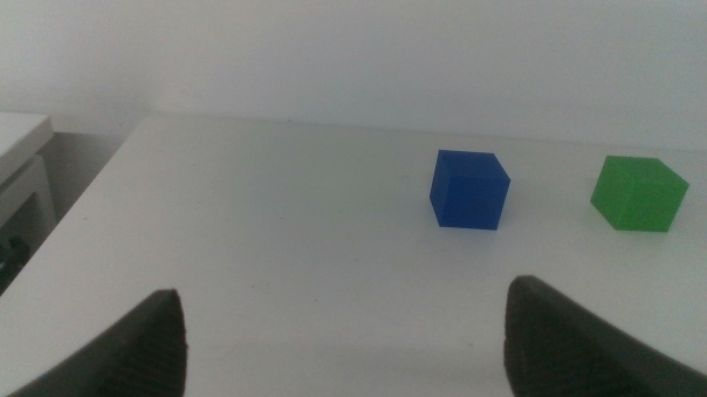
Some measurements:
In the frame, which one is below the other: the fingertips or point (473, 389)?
Point (473, 389) appears below the fingertips in the frame.

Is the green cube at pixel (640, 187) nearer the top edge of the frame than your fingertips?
Yes.

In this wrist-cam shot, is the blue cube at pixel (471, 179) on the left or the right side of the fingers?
From what I can see, right.

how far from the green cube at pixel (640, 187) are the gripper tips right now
0.422 metres away.

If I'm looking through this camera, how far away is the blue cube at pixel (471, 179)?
Roughly 0.438 metres from the viewpoint.

